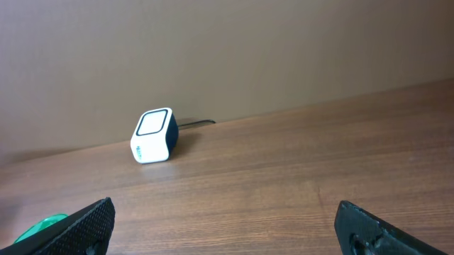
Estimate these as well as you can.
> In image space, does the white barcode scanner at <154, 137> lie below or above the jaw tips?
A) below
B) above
B)
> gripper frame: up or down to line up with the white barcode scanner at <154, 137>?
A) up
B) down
B)
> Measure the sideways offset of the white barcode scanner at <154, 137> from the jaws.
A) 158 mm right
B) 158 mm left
B)
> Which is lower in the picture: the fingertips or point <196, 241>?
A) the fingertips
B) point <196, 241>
B)
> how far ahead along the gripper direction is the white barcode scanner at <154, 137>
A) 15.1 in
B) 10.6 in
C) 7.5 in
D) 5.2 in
A)
